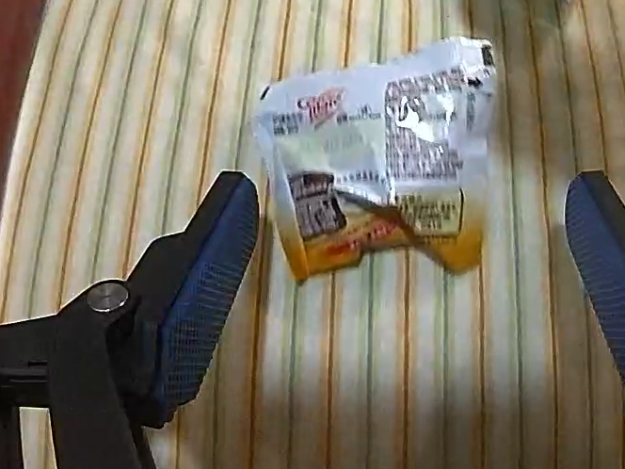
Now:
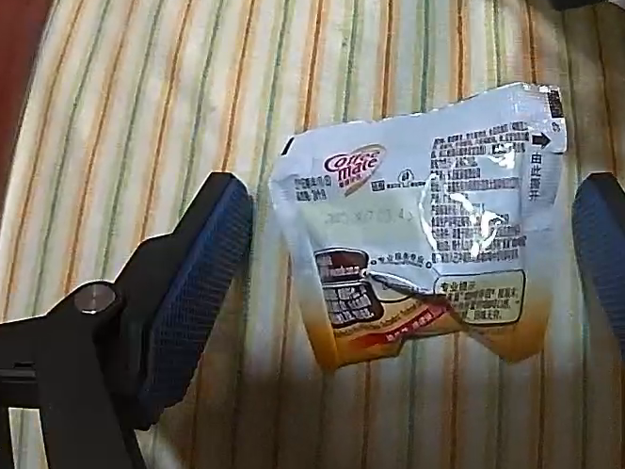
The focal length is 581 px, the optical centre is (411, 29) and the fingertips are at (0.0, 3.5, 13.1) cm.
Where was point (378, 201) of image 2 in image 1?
[342, 131]
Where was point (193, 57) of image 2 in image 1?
[183, 18]
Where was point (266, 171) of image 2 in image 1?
[247, 111]
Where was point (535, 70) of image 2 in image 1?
[472, 30]
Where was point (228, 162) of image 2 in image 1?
[214, 106]
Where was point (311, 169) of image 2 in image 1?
[285, 107]
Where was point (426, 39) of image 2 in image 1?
[382, 5]
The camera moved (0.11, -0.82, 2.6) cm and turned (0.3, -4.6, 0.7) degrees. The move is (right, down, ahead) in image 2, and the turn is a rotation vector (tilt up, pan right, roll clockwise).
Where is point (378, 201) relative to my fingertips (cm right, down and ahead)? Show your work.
In image 1: (342, 131)
Lens distortion: small
Corrected for the turn = (342, 131) rotated by (-0.3, 4.6, -0.7) degrees = (390, 134)
Disparity in y = 134 − 201 = -67 px
Pixels from centre = 134 − 29 = 105 px
Depth = (focal length × move down − pixels from centre × move ahead) / disparity = (581 × (-0.82) − 105 × 2.6) / (-67) = (-476.42 − 273) / (-67) = -749.42 / (-67) = 11.2 cm
Right of the camera = (x − centre x) × depth / focal length = (378 − 411) × 11.2 / 581 = -0.6 cm
Down from the camera = (y − centre y) × depth / focal length = (201 − 29) × 11.2 / 581 = 3.3 cm
Offset = (right, down, depth) − fingertips = (-0.6, 3.3, 11.2) − (0.0, 3.5, 13.1) = (-0.6, -0.2, -1.9) cm
Between the fingers? yes
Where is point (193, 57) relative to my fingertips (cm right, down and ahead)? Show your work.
In image 1: (183, 18)
Lens distortion: too large to triangulate
Depth by eye ≈ 13.6 cm
Right of the camera ≈ -5.4 cm
Down from the camera ≈ 0.7 cm
Offset = (right, down, depth) − fingertips = (-5.4, 0.7, 13.6) − (0.0, 3.5, 13.1) = (-5.4, -2.8, 0.5) cm
Between the fingers? no
